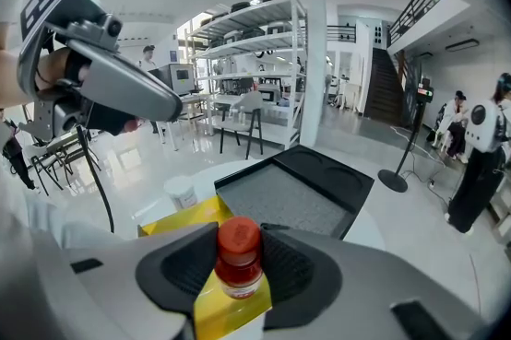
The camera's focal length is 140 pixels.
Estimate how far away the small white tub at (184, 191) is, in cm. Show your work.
Physical size: about 5.2 cm
Edge pixels: (167, 196), (194, 188)
Size in pixels = sqrt((194 - 167)^2 + (196 - 188)^2) = 28 px
Depth = focal length * physical size / size in pixels = 140 * 5.2 / 28 = 26.0 cm
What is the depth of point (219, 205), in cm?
26.1
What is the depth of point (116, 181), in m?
1.522
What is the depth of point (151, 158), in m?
1.981
